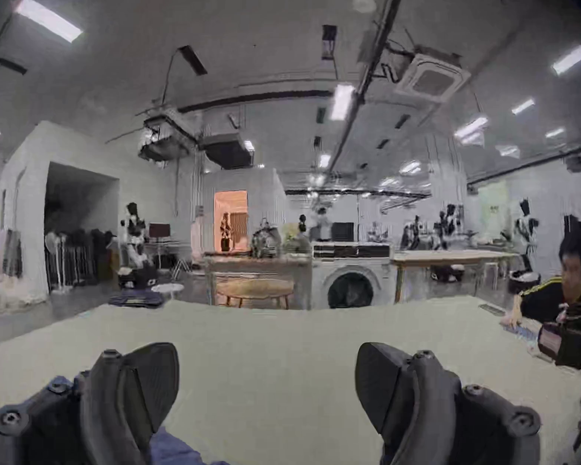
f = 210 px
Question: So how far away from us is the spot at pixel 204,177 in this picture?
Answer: I'd say 647.8 cm.

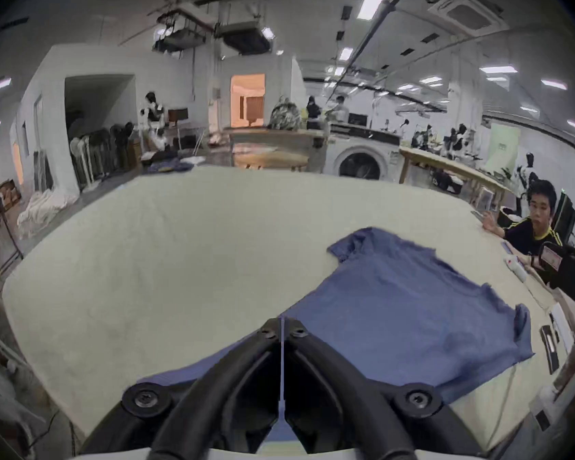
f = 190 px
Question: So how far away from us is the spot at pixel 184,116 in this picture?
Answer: I'd say 436.0 cm.

